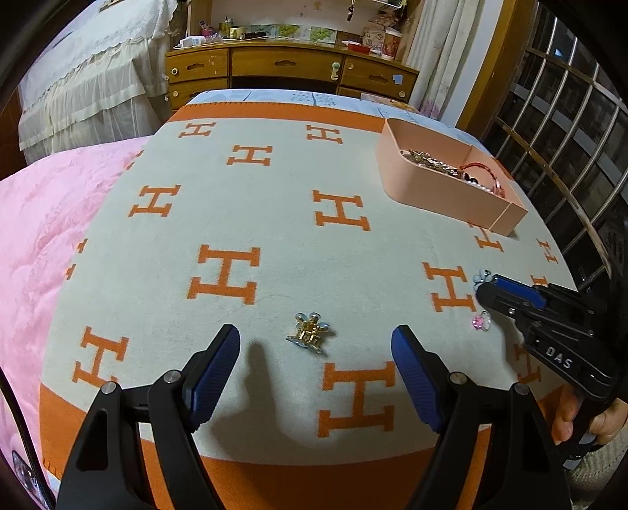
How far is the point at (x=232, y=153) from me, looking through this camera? roughly 23.5 cm
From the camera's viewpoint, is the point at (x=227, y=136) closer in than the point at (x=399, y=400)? nope
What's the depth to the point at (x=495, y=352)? roughly 14.5 cm
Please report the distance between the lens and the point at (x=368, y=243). roughly 18.6 cm
